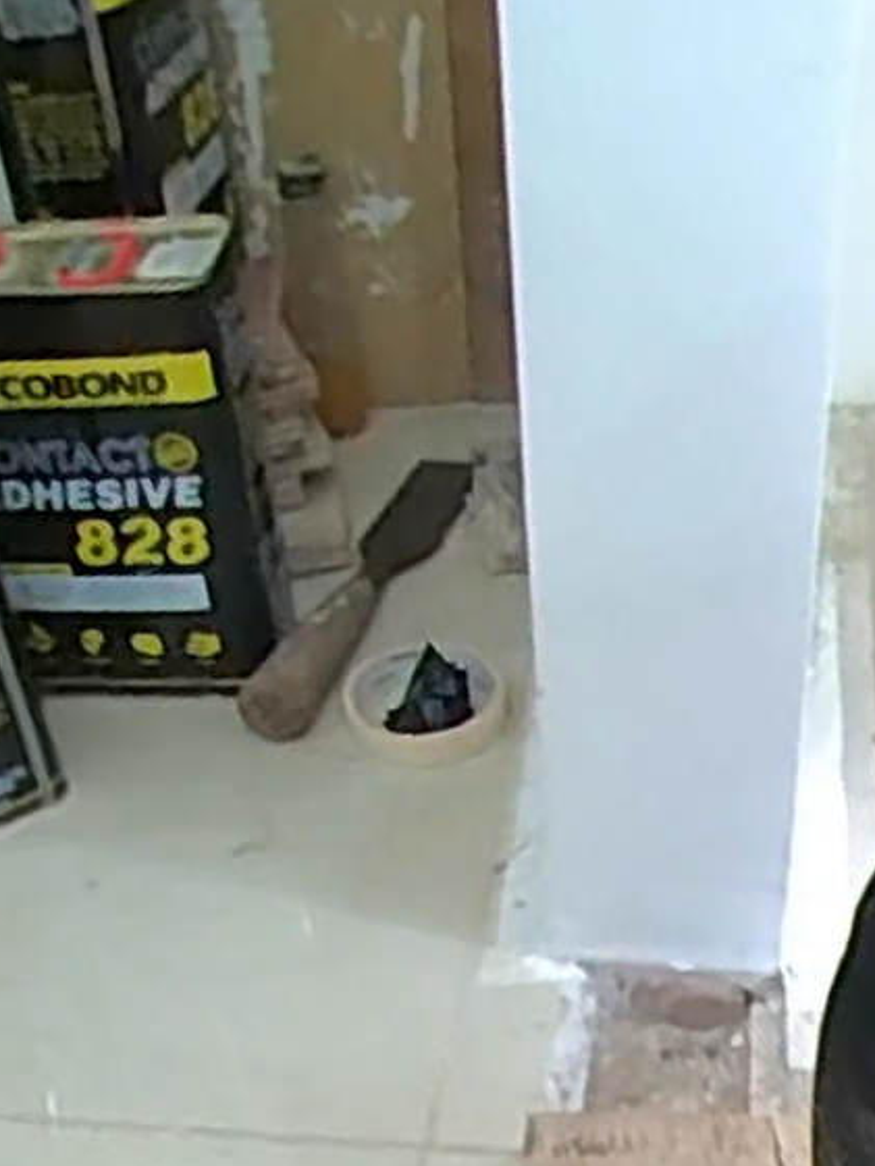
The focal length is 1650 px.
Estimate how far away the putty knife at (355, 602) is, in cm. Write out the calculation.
Edge pixels: (469, 462), (255, 735)
Actual span across the view ≈ 21.6 cm
Span in the image = √((469 − 255)² + (735 − 462)²) = 347 px
Distance from the camera = focal length × actual span / span in the image = 1650 × 21.6 / 347 = 102.7 cm
